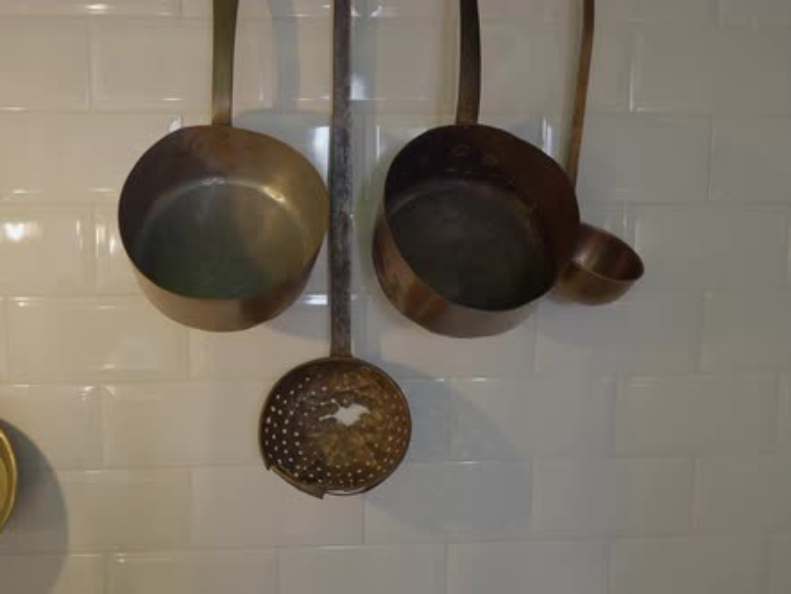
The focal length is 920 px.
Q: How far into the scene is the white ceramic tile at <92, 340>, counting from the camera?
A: Its depth is about 0.772 m.
